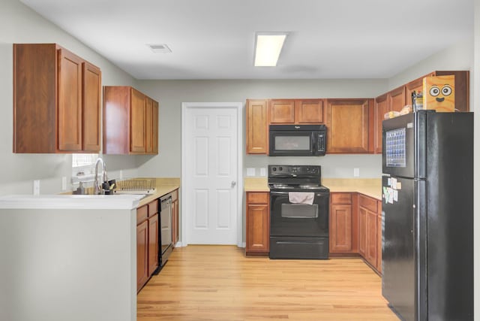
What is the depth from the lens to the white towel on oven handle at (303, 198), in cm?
428.1
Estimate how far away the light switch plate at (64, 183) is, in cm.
304.1
